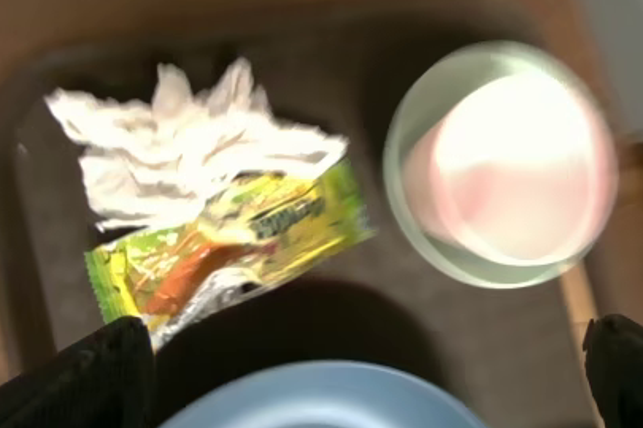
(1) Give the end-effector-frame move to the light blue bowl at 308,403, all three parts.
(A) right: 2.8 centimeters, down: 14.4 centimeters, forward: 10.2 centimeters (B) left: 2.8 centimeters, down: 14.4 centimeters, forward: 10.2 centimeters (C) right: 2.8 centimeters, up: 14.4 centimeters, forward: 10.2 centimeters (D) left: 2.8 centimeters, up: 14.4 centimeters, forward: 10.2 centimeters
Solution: B
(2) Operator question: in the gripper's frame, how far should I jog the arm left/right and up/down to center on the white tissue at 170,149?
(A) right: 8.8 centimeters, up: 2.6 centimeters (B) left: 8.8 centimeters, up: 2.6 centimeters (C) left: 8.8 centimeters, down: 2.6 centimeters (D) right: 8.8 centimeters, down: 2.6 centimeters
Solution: C
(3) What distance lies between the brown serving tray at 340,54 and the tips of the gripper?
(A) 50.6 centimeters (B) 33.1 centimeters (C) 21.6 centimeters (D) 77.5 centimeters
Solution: C
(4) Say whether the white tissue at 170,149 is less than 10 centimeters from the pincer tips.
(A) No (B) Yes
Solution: A
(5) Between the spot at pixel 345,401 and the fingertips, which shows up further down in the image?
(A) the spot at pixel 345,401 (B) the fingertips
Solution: A
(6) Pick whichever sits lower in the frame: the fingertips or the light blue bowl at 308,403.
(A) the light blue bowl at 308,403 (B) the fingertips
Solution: A
